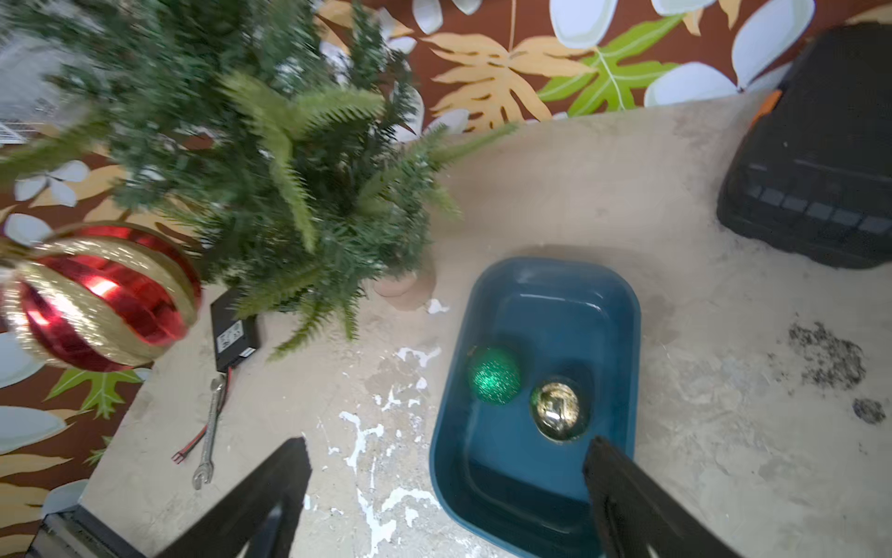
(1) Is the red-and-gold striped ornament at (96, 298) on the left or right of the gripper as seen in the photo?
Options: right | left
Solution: left
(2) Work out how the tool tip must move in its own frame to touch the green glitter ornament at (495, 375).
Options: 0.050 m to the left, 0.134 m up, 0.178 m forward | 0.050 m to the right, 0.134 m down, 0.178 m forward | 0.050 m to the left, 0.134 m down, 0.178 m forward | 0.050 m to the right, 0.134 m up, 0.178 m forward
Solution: 0.050 m to the right, 0.134 m down, 0.178 m forward
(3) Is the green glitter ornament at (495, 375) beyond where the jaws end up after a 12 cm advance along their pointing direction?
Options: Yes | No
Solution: Yes
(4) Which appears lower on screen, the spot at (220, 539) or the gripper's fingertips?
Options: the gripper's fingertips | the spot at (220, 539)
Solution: the spot at (220, 539)
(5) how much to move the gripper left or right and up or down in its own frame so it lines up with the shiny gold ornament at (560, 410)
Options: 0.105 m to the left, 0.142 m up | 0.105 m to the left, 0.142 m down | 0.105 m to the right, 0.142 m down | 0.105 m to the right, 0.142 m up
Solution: 0.105 m to the right, 0.142 m down
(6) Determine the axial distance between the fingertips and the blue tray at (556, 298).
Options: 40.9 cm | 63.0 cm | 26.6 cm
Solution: 26.6 cm
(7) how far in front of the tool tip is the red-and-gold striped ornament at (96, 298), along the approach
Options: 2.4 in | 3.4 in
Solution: 2.4 in
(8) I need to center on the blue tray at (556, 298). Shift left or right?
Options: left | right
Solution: right
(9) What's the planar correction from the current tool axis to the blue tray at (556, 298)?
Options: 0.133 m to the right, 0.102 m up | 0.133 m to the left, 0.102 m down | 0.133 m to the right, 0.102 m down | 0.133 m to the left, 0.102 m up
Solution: 0.133 m to the right, 0.102 m down
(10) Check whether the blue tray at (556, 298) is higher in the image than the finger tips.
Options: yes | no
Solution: yes
